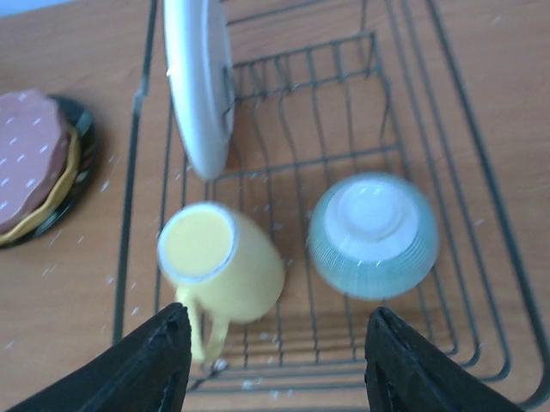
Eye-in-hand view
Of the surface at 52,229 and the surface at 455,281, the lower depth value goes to the surface at 455,281.
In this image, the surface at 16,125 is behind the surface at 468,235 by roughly 4.8 in.
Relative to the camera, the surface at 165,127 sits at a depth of 16.9 in.
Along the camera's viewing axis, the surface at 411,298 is 11.5 in out.
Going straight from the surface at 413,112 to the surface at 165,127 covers 11.7 in.
